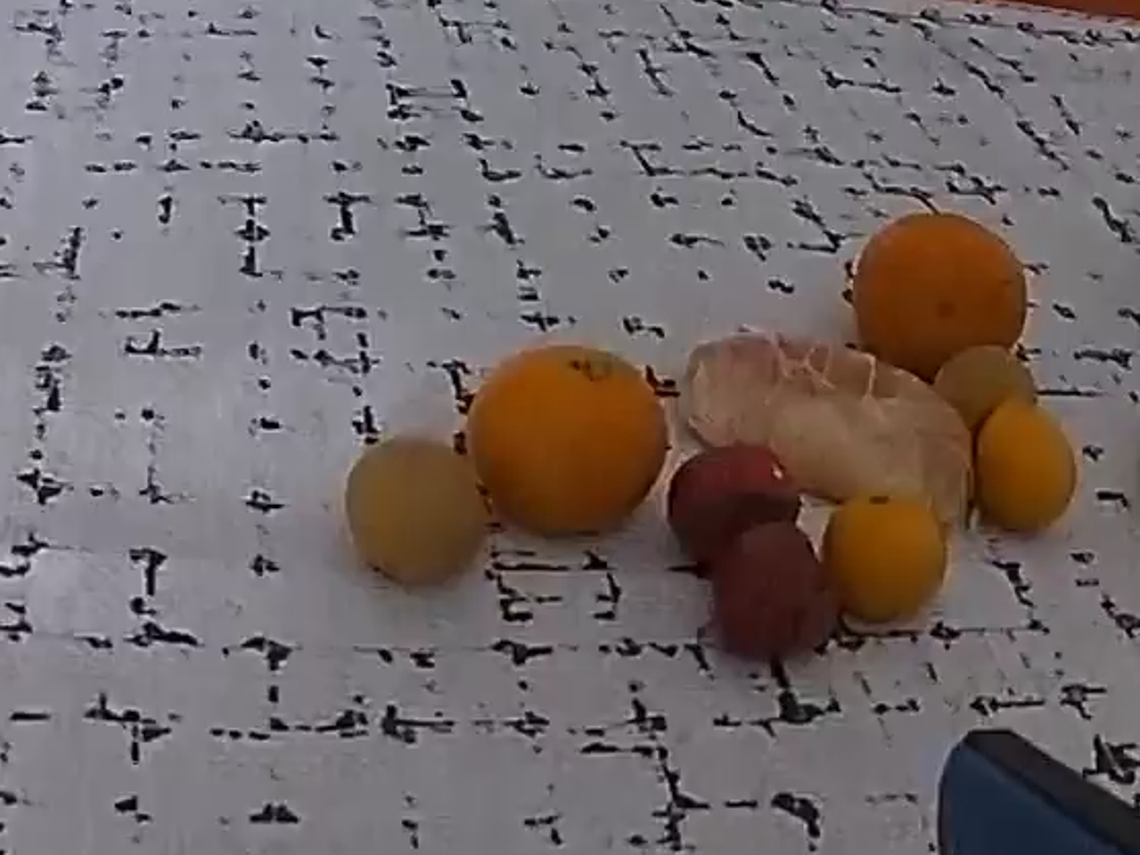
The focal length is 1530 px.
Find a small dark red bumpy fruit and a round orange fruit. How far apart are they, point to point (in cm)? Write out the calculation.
Small dark red bumpy fruit: pixel (771, 599), depth: about 27.4 cm
Round orange fruit: pixel (566, 423), depth: about 29.5 cm
Difference in the image plane: about 4.8 cm
Depth difference = 29.5 - 27.4 = 2.1 cm
Straight-line distance = sqrt(difference in the image plane^2 + depth difference^2) = sqrt(4.8^2 + 2.1^2) = 5.2 cm
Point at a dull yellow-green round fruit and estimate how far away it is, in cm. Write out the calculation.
Location: (419, 525)
Opposite edges: (417, 439), (417, 585)
Apparent size = 585 - 439 = 146 px
True size: about 2.7 cm
Depth = focal length * true size / apparent size = 1530 * 2.7 / 146 = 28.3 cm
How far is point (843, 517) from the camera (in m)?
0.29
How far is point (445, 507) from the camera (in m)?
0.28
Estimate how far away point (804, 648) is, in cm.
28.0
